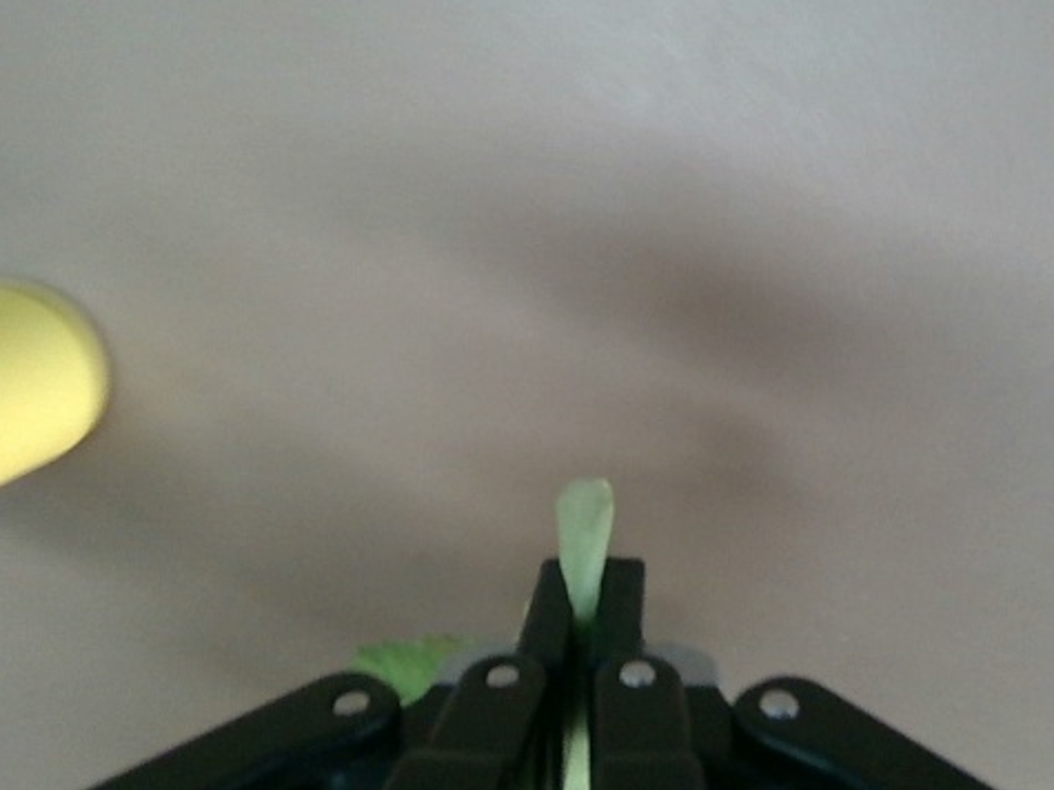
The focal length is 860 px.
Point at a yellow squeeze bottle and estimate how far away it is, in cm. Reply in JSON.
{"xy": [23, 373], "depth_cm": 25.5}
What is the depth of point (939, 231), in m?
0.265
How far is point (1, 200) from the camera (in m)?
0.281
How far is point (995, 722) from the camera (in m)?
0.296
